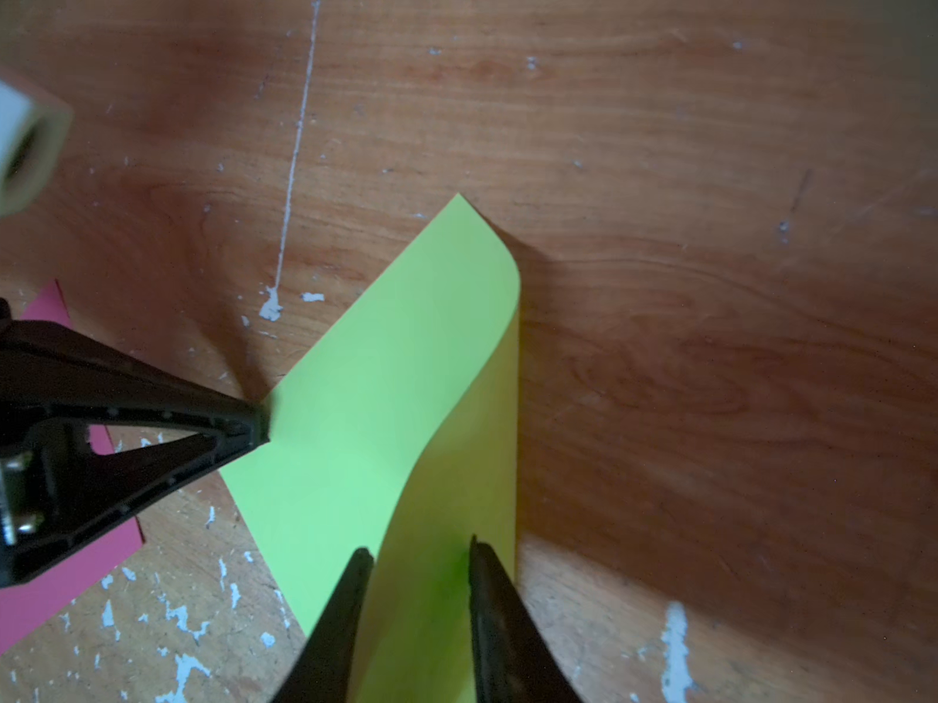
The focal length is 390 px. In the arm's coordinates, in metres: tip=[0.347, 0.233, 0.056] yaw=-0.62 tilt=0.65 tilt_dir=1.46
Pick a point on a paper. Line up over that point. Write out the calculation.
Paper: at (395, 406)
Spot straight below the gripper: (424, 569)
Gap right in the picture ≈ -0.026 m
Gap up in the picture ≈ 0.034 m
Picture right, in the arm's axes = (cos(yaw), sin(yaw)) = (cos(-0.62), sin(-0.62)) = (0.814, -0.581)
Picture up, in the arm's axes = (-sin(yaw), cos(yaw)) = (0.581, 0.814)
Move = gap right × picture right + gap up × picture up = -0.026 × (0.814, -0.581) + 0.034 × (0.581, 0.814) = (-0.001, 0.043) m
Target = tip + move = (0.347, 0.233) + (-0.001, 0.043) = (0.346, 0.276) m
Length of the move = √((-0.001)² + 0.043²) = 0.043 m
Lined up to begin with (within 0.02 m)? 0.043 ≥ 0.02, so no
